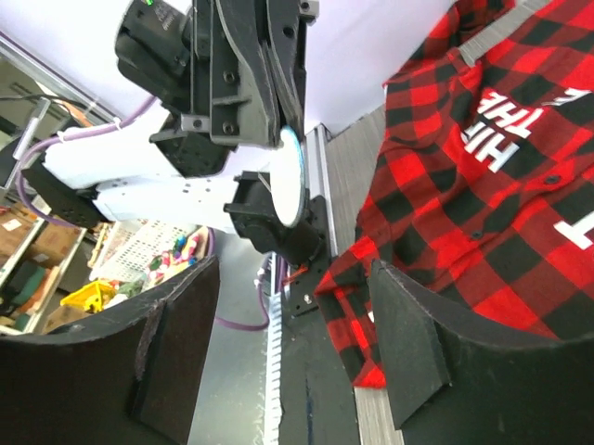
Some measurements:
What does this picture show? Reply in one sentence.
A robot arm with a black gripper is near a red and black checked garment on a table, with shelves of assorted items in the background.

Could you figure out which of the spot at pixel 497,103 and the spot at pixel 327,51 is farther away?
The spot at pixel 327,51.

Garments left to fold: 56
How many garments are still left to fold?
56 garments

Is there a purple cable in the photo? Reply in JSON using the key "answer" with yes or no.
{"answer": "yes"}

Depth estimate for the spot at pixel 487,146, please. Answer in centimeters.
39.4 cm.

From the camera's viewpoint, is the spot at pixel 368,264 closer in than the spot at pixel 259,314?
Yes.

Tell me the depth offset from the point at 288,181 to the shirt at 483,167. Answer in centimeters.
24.6 cm.

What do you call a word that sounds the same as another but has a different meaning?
It is called a homophone.

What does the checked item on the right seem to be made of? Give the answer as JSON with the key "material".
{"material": "fabric"}

